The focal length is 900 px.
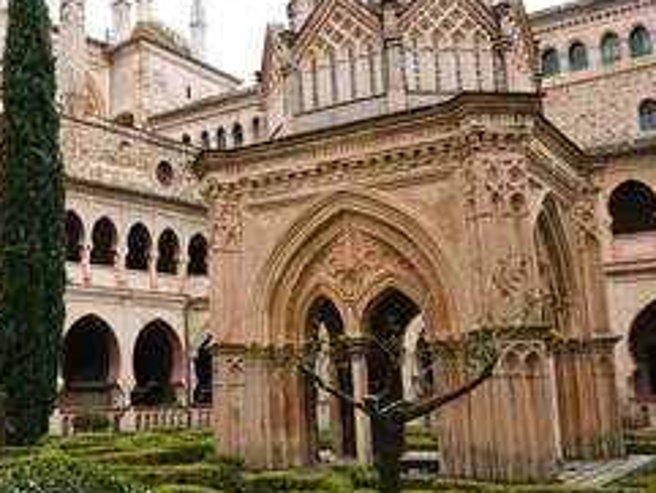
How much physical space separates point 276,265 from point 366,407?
26.2 feet

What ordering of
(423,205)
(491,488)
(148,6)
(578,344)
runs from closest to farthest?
(491,488) → (423,205) → (578,344) → (148,6)

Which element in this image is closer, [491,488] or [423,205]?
[491,488]

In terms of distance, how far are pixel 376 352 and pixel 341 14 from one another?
22.1 ft

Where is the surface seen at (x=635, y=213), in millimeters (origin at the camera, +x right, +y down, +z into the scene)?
(10121, -1144, 32277)

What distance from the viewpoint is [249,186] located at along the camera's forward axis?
15.5m

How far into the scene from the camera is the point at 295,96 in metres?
16.0

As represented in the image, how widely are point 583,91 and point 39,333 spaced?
21.6m

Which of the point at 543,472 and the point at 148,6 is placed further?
the point at 148,6

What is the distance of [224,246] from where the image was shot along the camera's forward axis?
15630 mm

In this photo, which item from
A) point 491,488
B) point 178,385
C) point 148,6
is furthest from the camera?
point 148,6

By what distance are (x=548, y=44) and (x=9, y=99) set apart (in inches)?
811

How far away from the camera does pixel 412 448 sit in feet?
66.4

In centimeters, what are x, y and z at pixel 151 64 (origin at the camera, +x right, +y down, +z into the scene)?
(-844, -869, 4197)

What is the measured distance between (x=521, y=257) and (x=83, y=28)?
28.8 metres

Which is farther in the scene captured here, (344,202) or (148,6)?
(148,6)

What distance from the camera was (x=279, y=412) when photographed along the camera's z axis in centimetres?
1494

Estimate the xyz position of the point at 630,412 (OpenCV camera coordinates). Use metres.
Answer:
(8.59, 4.79, 28.08)

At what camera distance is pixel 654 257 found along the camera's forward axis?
29665mm

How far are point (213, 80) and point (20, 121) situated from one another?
2472 cm

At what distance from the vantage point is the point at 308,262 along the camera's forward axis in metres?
15.2

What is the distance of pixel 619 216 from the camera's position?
107 feet

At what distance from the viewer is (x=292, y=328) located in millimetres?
15270
